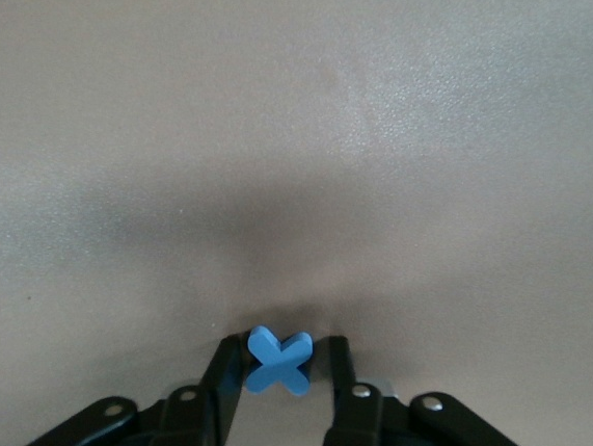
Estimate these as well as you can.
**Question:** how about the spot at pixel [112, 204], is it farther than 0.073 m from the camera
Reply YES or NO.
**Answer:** YES

